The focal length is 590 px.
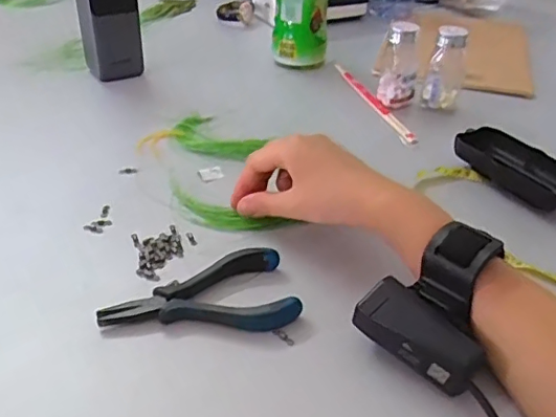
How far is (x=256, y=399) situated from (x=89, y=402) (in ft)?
0.308

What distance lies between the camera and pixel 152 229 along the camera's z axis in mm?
437

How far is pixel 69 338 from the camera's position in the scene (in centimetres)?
35.0

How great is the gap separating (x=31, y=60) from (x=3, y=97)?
75 mm

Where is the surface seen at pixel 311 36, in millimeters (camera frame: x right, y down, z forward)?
(38, -194, 661)

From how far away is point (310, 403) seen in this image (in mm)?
345

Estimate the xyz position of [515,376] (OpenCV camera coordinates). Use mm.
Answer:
(125, 89, 309)

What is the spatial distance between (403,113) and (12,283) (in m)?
0.404

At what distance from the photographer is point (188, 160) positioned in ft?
1.668

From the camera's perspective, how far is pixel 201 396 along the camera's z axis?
0.344 m

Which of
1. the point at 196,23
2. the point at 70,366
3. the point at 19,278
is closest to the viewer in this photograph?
the point at 70,366

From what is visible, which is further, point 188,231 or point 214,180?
point 214,180

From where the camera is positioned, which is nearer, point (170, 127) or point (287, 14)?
point (170, 127)

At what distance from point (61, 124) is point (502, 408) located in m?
0.467

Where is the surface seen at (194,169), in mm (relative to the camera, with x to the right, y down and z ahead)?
(-71, -33, 500)

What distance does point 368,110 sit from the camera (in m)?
0.603

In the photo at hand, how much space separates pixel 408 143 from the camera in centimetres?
55.5

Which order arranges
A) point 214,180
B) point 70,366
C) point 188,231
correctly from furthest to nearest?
1. point 214,180
2. point 188,231
3. point 70,366

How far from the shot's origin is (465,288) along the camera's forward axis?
331 millimetres

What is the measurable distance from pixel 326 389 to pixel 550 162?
281 mm

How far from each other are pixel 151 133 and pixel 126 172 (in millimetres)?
66

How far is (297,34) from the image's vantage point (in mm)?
661

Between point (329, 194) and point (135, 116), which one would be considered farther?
point (135, 116)
